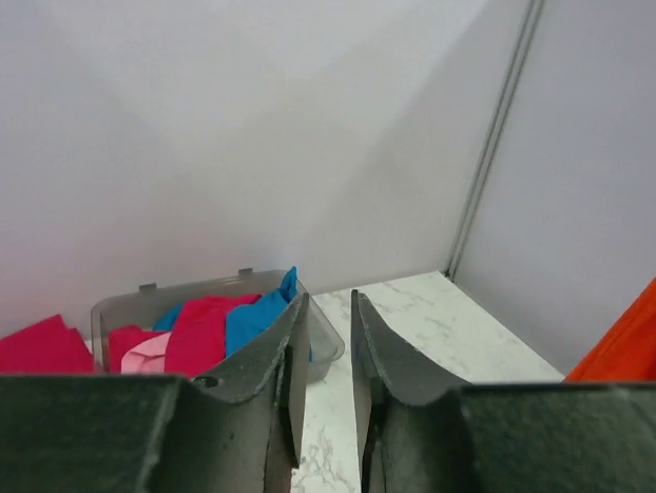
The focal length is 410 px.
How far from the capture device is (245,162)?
2.658ft

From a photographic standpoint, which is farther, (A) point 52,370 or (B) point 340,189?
(B) point 340,189

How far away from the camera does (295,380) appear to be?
0.279 feet

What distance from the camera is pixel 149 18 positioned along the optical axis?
2.045 ft

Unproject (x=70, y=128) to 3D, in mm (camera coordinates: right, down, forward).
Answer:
(-405, -186, 648)

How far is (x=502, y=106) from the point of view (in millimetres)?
1028

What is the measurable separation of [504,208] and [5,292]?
1.10m

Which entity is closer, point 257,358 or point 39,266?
point 257,358

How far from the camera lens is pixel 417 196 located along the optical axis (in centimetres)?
106.8

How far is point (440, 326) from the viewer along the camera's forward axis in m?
1.01

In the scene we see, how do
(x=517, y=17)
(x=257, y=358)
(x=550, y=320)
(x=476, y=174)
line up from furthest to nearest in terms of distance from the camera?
(x=476, y=174) → (x=550, y=320) → (x=517, y=17) → (x=257, y=358)

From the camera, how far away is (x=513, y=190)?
1044 millimetres

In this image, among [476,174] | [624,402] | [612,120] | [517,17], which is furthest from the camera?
[476,174]

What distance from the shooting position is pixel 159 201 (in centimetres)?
77.1

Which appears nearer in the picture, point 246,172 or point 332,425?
point 332,425

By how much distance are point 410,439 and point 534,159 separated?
42.54 inches

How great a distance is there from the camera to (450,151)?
1042mm

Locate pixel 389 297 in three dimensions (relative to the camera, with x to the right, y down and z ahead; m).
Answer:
(0.163, 0.134, 1.091)

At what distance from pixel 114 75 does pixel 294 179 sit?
376 millimetres

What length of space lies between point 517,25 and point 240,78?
66.0 cm

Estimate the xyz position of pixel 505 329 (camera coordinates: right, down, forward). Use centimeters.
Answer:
(44.9, 21.1, 103.3)

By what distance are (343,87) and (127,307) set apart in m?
0.62

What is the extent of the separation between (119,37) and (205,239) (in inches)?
15.15
